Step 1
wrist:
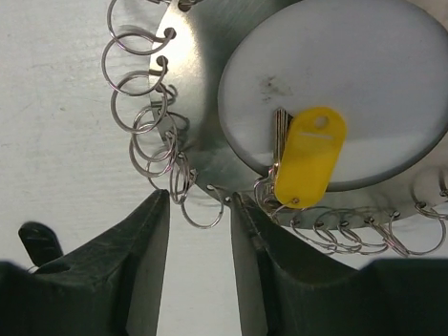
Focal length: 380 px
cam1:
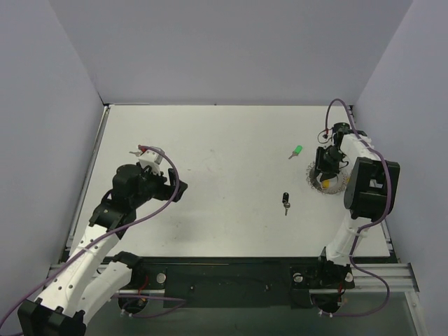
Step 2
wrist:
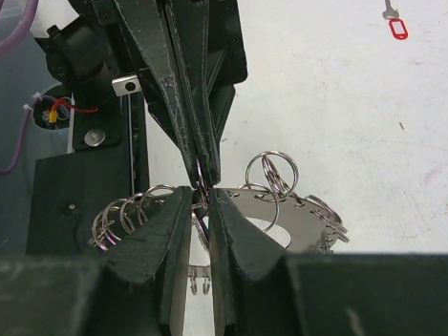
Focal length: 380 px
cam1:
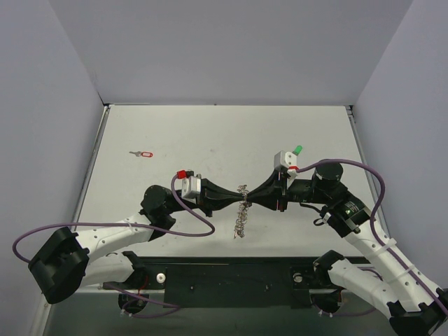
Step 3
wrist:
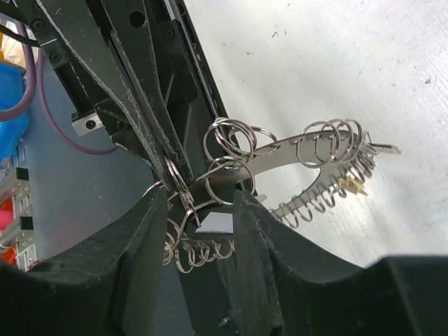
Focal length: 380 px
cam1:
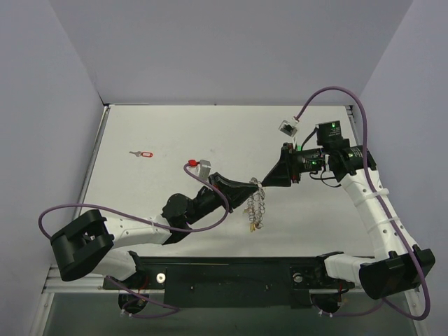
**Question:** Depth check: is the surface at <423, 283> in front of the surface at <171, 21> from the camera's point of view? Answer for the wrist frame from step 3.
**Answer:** Yes.

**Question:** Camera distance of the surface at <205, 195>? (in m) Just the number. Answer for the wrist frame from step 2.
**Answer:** 0.161

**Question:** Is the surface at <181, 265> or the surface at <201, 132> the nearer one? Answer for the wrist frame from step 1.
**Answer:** surface at <201, 132>

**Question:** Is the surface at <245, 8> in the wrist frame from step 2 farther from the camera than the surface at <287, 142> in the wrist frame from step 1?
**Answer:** Yes.

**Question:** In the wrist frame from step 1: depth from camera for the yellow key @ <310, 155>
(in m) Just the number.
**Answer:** 0.157

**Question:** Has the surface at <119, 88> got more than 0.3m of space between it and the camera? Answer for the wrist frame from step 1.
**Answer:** No.

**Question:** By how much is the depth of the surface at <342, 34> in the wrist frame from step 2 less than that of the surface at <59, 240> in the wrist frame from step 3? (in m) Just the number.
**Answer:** 0.122

